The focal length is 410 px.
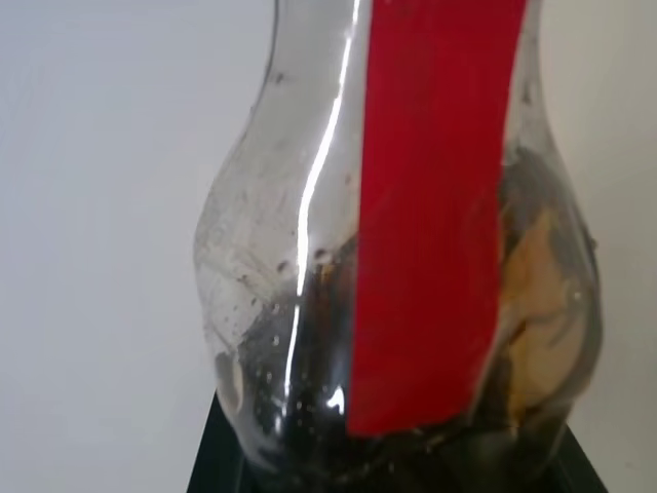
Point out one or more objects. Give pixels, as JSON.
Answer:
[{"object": "drink", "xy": [307, 411]}, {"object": "red strip", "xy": [431, 205]}]

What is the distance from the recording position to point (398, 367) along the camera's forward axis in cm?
10.7
